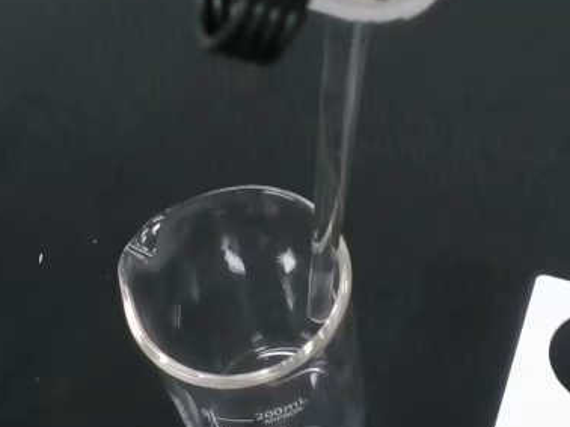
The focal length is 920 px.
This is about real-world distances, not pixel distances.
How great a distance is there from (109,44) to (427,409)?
0.26 meters

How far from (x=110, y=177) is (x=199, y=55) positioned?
8.7 cm

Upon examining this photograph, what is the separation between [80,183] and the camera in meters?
0.43

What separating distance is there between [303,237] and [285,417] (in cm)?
5.5

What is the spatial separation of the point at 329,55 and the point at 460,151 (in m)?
0.09

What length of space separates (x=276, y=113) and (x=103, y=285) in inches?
4.61

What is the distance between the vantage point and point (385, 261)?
15.11 inches

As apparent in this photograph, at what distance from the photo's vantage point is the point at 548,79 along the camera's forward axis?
17.03 inches

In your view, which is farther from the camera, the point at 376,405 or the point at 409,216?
the point at 409,216

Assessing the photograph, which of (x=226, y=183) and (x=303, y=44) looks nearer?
(x=226, y=183)

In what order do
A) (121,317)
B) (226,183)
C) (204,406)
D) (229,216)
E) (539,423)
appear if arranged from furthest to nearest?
(226,183) → (121,317) → (229,216) → (204,406) → (539,423)

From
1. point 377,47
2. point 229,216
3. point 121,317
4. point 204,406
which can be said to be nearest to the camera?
point 204,406

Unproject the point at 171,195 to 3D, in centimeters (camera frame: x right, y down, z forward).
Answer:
(-5.2, -0.8, 41.9)

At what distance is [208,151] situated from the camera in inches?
16.99

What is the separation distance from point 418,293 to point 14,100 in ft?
0.76

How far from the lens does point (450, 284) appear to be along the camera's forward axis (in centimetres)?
37.4

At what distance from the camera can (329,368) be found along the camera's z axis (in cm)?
27.3

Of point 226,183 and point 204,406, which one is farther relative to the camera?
point 226,183

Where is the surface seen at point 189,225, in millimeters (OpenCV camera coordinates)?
(-31, 4, 296)

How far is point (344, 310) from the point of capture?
10.23 inches

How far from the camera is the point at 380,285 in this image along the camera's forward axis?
1.238 ft

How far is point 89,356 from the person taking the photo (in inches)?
14.73

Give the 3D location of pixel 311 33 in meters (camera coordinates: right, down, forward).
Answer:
(0.014, -0.093, 0.471)
